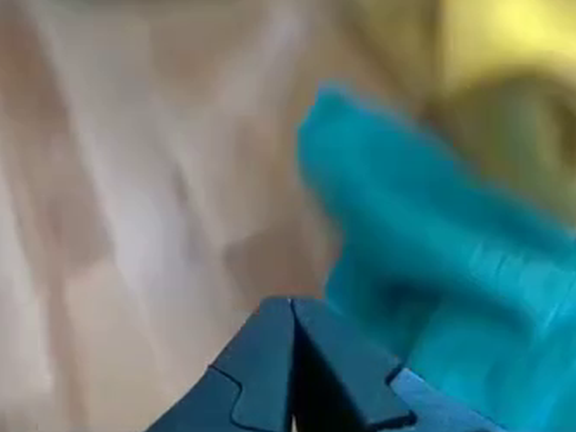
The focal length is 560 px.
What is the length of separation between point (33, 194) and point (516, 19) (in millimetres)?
233

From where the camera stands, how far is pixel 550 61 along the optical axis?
18.3 cm

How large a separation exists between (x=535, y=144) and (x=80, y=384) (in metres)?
0.201

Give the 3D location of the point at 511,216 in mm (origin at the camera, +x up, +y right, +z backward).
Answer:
(0, 82, -216)

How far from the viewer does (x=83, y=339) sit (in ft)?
0.797

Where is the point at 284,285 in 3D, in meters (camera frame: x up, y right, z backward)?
(-0.031, -0.002, -0.252)

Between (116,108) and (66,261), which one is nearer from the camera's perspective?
(66,261)

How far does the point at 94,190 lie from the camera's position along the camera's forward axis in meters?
0.282

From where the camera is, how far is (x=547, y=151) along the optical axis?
0.198 metres

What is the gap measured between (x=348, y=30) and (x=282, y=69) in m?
0.046

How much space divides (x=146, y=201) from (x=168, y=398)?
3.89 inches

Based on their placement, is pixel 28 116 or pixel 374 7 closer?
pixel 374 7

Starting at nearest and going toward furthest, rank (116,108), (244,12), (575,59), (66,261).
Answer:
(575,59), (66,261), (116,108), (244,12)

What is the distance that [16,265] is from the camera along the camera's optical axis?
26.3 centimetres

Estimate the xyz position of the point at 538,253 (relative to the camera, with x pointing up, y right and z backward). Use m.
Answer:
(-0.013, 0.088, -0.205)

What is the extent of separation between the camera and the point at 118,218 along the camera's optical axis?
27.4 cm

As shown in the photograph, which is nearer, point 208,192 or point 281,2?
point 208,192

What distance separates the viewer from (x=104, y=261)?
0.262 m

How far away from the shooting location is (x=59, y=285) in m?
0.257

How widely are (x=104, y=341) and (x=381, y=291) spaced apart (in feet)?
0.399

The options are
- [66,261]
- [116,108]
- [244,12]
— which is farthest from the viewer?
[244,12]

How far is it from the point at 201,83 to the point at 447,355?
0.664 feet

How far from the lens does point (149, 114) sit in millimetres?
306
